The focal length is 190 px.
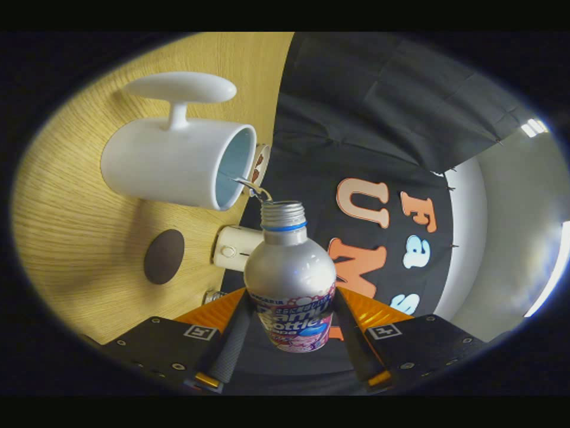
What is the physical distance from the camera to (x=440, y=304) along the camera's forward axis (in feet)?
2.60

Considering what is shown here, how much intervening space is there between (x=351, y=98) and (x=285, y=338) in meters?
0.79

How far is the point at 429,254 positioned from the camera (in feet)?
2.75

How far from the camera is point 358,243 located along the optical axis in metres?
0.83

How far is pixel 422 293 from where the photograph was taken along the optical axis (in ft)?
2.58

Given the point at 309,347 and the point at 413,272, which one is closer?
the point at 309,347

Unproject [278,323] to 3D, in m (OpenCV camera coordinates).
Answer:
(-0.005, 0.086, 0.115)

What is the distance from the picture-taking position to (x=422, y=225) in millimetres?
872

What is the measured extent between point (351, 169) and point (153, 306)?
3.150 feet

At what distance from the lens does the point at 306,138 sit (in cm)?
85.2

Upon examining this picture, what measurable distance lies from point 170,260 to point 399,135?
3.234 feet

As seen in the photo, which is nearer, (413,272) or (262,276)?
(262,276)

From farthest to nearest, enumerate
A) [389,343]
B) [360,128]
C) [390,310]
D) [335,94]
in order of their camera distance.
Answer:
[360,128] → [335,94] → [390,310] → [389,343]

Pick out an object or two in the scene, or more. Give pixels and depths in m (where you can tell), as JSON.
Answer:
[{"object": "white cup", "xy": [170, 163], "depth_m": 0.096}, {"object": "dark round coaster", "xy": [164, 256], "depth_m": 0.255}, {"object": "pale wood-grain counter", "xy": [81, 249]}, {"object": "small white box", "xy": [233, 248], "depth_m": 0.488}, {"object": "silver bottle", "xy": [291, 279], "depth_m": 0.106}]

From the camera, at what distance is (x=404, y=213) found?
879 millimetres

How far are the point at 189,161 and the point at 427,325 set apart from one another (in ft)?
0.54

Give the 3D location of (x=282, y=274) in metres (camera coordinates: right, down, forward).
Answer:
(-0.001, 0.040, 0.107)

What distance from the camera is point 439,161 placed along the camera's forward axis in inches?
31.49
